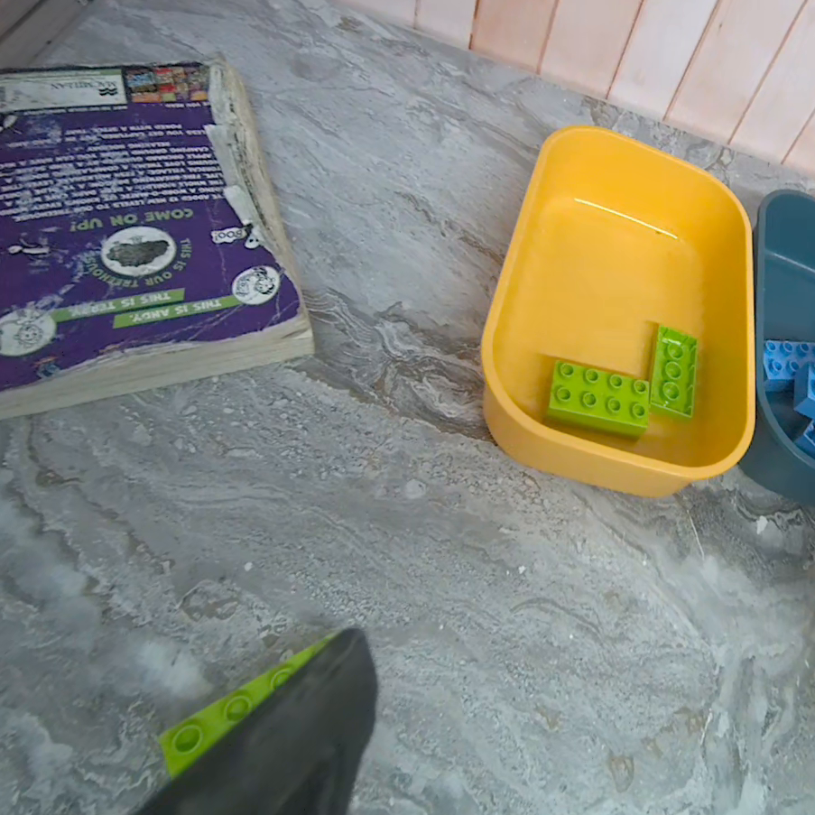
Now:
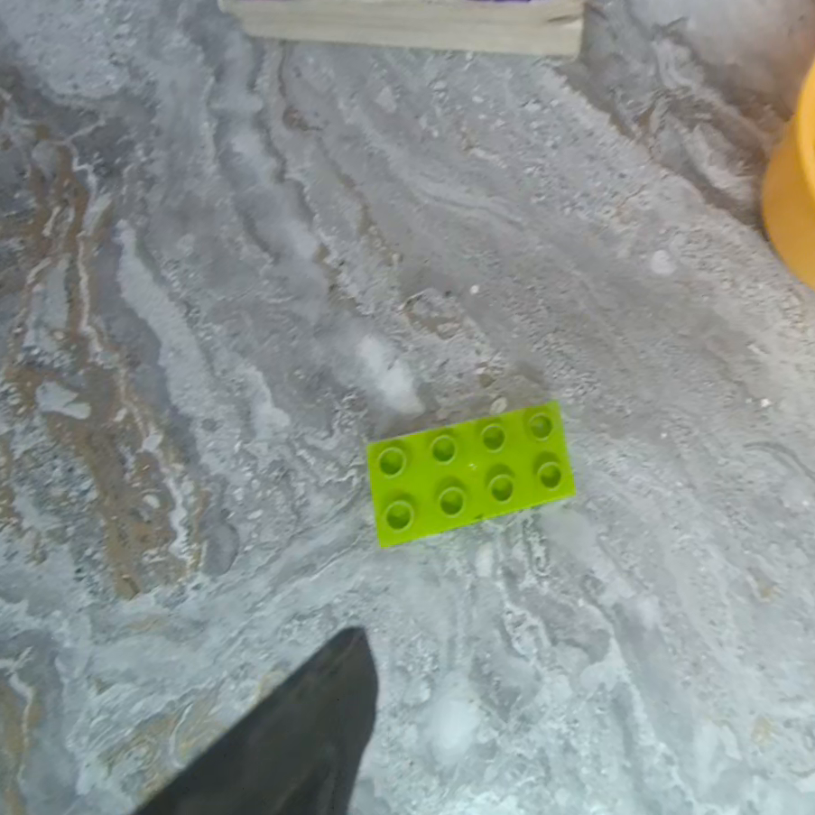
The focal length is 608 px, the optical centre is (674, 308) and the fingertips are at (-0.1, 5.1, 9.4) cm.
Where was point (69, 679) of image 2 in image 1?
out of view
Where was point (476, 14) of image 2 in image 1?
[218, 350]
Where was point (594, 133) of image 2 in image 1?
[338, 407]
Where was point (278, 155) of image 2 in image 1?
[34, 514]
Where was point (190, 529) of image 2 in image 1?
out of view
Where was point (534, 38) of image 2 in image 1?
[272, 351]
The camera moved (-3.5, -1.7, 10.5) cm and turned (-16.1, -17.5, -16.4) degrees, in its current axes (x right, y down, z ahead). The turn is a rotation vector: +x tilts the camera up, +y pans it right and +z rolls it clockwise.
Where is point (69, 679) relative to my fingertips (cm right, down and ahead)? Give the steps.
Same point in image 1: out of view, so can't triangulate
Depth: about 18.1 cm
Right of the camera: about -18.1 cm
Down from the camera: about 10.3 cm
Offset = (right, down, depth) - fingertips = (-18.1, 10.3, 18.1) - (-0.1, 5.1, 9.4) = (-18.0, 5.2, 8.7) cm
Between the fingers? no
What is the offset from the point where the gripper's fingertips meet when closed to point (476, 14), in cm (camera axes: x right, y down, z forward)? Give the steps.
Same point in image 1: (218, 350)
Lens distortion: small, but non-square pixels can throw off triangulation
Depth: about 23.8 cm
Right of the camera: about -7.8 cm
Down from the camera: about -10.8 cm
Offset = (right, down, depth) - fingertips = (-7.8, -10.8, 23.8) - (-0.1, 5.1, 9.4) = (-7.7, -15.9, 14.4) cm
Between the fingers? no
